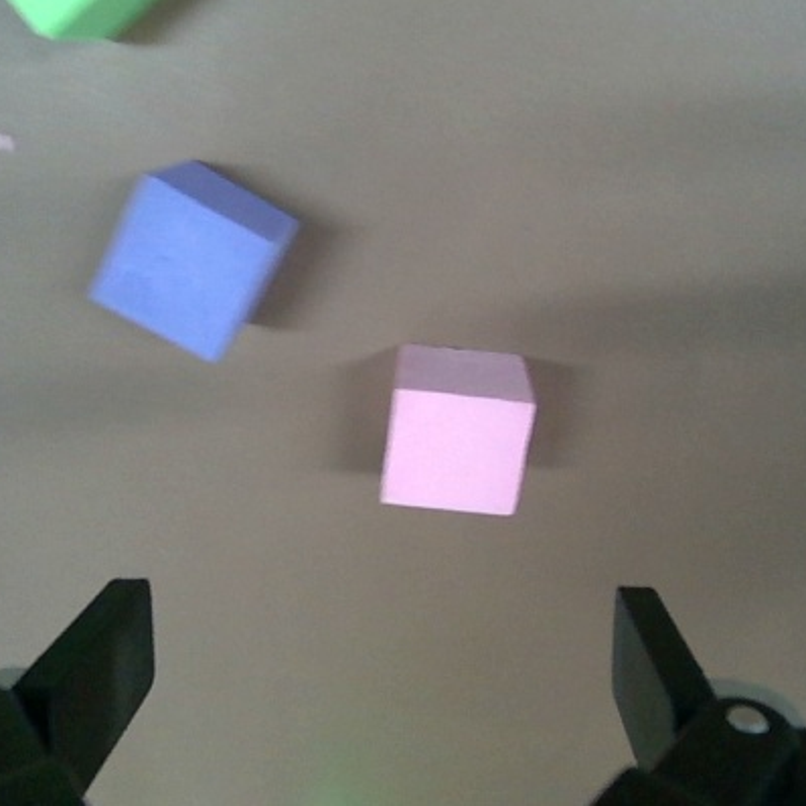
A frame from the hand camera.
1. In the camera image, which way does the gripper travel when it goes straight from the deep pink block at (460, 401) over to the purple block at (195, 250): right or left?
left
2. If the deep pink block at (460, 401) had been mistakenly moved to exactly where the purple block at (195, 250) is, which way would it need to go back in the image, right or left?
right
